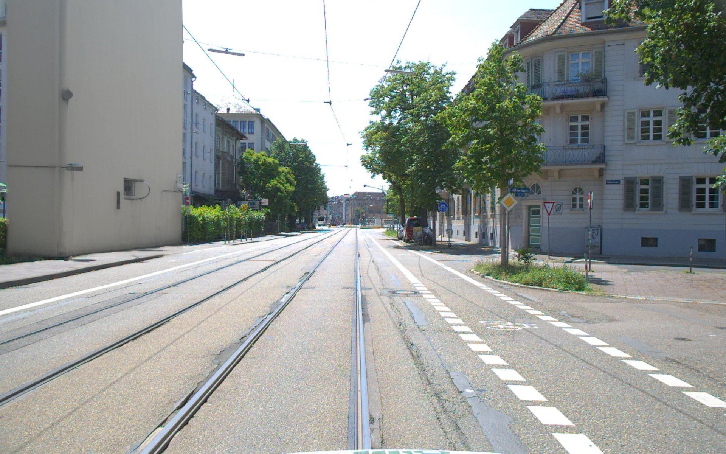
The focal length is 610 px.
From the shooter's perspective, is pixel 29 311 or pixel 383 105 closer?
pixel 29 311

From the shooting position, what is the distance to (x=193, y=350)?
747 centimetres

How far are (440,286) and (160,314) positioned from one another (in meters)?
7.25

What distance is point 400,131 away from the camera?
4115 cm

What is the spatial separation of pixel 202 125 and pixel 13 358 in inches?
2484

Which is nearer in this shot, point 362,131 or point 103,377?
point 103,377

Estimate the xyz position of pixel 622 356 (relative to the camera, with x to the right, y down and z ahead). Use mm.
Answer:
(3168, 1576, 7612)

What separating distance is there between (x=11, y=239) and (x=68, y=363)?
15516mm

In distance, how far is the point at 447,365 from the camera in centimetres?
682

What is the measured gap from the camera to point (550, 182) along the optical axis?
110 feet

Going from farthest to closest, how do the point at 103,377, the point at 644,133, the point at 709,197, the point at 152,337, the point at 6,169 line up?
the point at 6,169, the point at 709,197, the point at 644,133, the point at 152,337, the point at 103,377

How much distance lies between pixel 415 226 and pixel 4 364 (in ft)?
125

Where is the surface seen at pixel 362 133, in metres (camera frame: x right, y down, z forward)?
(-0.53, -6.59, 47.17)

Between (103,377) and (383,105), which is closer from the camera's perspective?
(103,377)

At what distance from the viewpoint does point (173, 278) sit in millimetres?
16977

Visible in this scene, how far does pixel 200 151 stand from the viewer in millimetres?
65955

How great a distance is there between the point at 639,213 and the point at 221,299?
25.5m

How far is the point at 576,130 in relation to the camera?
33.0 meters

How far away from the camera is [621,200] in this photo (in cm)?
3163

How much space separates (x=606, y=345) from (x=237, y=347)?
4.91 m

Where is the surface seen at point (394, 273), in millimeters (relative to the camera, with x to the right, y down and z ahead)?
(781, 1470, 18704)

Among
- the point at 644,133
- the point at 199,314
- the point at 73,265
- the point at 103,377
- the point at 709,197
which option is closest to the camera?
the point at 103,377

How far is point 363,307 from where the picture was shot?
1155cm
